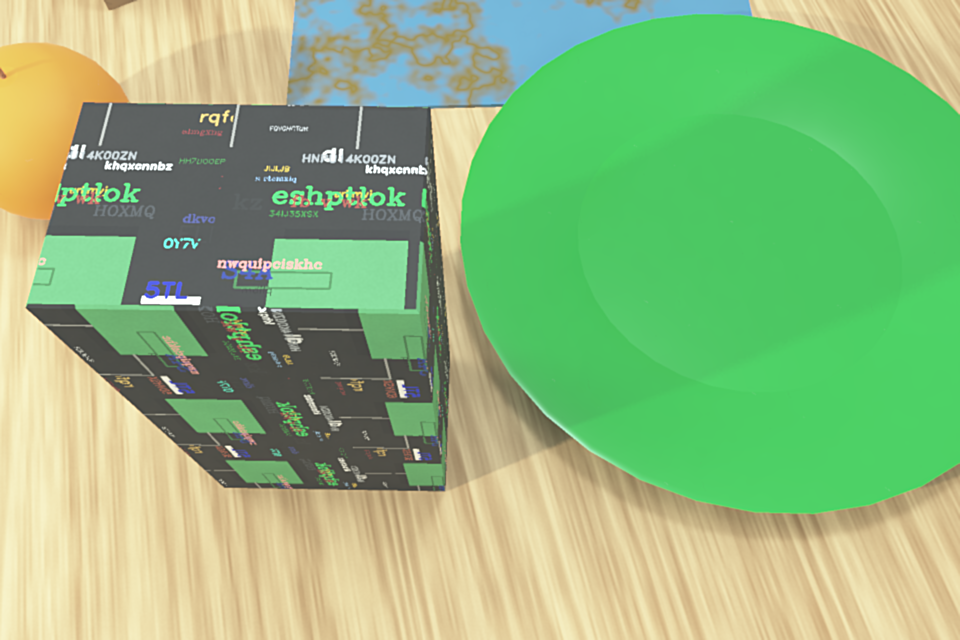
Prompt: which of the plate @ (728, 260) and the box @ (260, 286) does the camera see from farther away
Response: The plate.

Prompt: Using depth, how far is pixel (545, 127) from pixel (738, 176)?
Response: 99 mm.

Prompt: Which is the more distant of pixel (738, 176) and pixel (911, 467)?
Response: Pixel (738, 176).

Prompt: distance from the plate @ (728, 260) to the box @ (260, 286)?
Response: 260 mm.

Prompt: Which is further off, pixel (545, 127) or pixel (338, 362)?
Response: Pixel (545, 127).

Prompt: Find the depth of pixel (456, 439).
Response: 364 mm.

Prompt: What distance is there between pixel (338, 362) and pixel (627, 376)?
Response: 173 mm.

